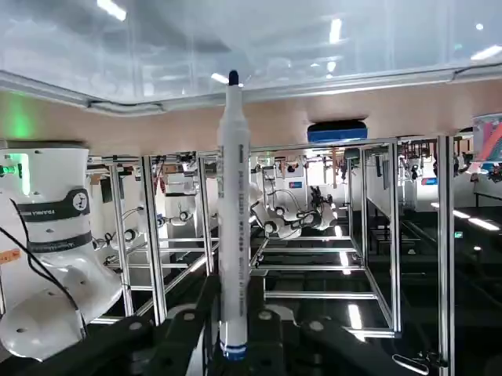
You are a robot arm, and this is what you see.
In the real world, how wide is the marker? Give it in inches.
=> 0.5 inches
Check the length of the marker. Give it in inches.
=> 5.2 inches
